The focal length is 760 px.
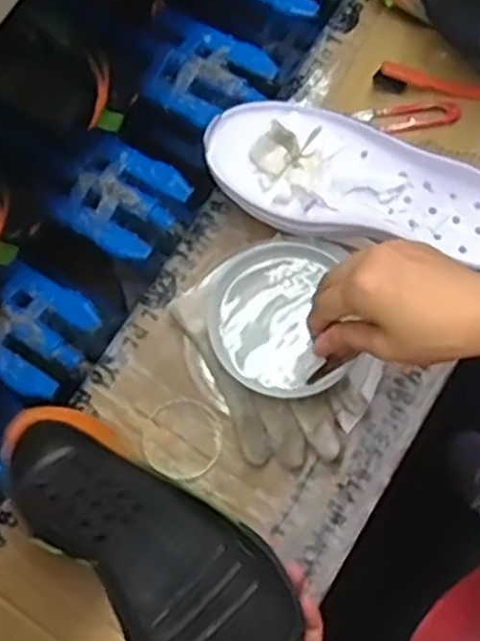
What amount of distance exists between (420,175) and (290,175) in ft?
0.323

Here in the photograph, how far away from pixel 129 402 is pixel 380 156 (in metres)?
0.270

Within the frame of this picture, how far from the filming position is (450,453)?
125.9 cm

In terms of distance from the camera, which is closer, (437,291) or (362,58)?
(437,291)

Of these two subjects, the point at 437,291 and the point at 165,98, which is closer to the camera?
the point at 437,291

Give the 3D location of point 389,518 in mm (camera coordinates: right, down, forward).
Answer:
(243, 319, 1238)

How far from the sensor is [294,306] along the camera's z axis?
0.561m

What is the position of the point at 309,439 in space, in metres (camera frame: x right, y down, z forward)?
(0.052, 0.088, 0.564)

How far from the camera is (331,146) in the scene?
1.912 ft

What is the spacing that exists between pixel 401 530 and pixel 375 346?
0.860m

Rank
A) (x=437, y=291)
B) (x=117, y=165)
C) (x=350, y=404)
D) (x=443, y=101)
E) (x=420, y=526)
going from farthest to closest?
(x=420, y=526)
(x=117, y=165)
(x=443, y=101)
(x=350, y=404)
(x=437, y=291)

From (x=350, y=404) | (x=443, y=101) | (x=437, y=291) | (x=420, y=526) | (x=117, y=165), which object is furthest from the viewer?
(x=420, y=526)

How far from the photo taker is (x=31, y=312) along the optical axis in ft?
2.146

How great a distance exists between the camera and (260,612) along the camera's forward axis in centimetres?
44.7

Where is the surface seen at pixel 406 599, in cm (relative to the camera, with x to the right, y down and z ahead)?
(26.6, 44.3, 122.2)

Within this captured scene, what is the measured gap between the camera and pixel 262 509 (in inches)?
22.50

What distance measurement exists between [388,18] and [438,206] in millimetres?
197

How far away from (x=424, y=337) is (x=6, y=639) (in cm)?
37.5

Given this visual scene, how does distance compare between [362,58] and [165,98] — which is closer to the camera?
[362,58]

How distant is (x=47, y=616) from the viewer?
1.863ft

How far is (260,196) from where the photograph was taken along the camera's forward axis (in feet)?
1.854

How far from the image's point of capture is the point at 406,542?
48.39 inches

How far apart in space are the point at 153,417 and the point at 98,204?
20.4cm
